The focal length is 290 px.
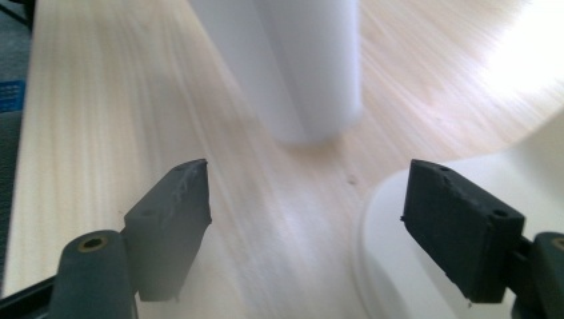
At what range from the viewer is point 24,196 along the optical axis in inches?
4.96

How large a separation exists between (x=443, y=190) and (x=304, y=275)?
69 mm

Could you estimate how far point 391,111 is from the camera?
19.3cm

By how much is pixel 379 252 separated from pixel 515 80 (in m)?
0.21

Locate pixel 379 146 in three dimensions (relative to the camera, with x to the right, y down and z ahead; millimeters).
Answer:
(58, -8, 173)

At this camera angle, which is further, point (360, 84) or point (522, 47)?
point (522, 47)

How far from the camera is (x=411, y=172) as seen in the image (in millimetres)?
95

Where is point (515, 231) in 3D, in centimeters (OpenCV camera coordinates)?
(5.3, 1.6, 6.5)

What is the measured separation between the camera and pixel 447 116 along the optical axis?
196 millimetres

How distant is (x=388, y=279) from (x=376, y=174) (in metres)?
0.06

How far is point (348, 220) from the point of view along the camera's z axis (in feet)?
0.46

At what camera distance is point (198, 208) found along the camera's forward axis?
0.294 ft

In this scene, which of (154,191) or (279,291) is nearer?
(154,191)

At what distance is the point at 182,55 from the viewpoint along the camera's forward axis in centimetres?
20.3

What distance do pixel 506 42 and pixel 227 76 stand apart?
264 millimetres

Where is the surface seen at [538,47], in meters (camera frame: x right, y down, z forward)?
(0.240, -0.105, 0.270)

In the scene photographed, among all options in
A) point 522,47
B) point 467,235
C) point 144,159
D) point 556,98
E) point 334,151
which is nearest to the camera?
point 467,235

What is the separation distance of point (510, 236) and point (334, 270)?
0.244ft

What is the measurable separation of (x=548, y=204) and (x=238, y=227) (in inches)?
6.00

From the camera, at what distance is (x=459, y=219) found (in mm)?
74

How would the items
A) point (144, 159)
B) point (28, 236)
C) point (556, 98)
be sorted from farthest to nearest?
point (556, 98)
point (144, 159)
point (28, 236)

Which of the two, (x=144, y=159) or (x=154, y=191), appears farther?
(x=144, y=159)

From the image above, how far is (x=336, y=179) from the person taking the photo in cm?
15.6
